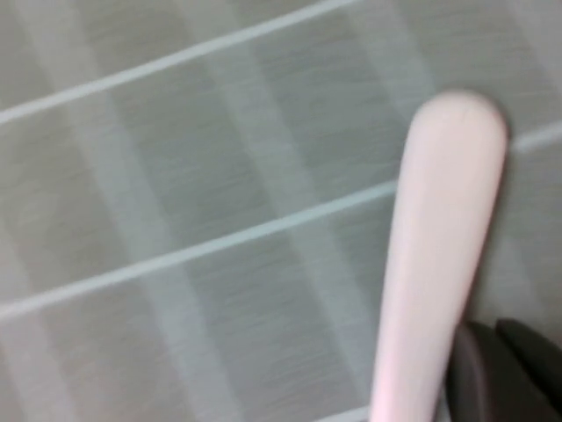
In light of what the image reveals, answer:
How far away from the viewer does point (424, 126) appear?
12.4 centimetres

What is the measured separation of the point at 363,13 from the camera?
13.7 cm

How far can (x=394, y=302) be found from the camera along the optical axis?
0.400ft

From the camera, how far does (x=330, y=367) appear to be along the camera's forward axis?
13.0 cm

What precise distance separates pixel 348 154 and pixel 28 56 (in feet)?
0.283

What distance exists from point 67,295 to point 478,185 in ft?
0.337

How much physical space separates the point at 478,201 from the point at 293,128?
0.048 metres

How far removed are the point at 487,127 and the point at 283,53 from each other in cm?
5.3

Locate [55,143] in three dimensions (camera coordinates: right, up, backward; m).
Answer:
(-0.057, 0.020, -0.137)

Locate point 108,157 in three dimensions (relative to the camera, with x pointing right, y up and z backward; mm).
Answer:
(-44, 17, -137)

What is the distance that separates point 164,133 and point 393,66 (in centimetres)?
6.1

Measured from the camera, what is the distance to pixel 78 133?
0.450 feet

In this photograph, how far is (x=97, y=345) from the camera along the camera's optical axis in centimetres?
13.3

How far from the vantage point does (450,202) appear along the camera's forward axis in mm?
121

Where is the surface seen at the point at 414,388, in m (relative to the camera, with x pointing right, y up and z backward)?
(0.030, -0.037, -0.120)

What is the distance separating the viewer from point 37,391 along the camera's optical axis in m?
0.133

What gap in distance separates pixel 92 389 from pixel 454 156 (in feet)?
0.339

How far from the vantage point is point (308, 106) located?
136 mm
